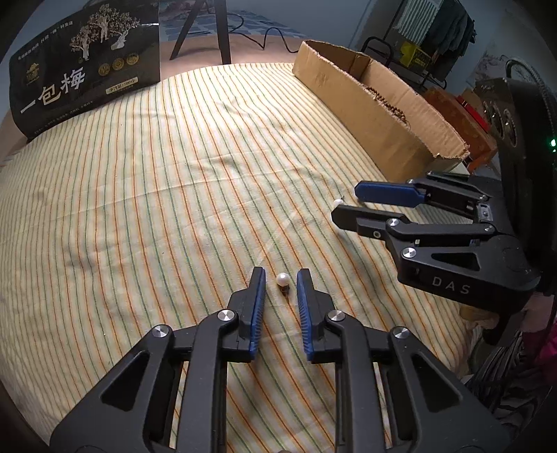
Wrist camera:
1. Point to a cardboard box, then give the depth in cm.
366,115, 19.3 cm
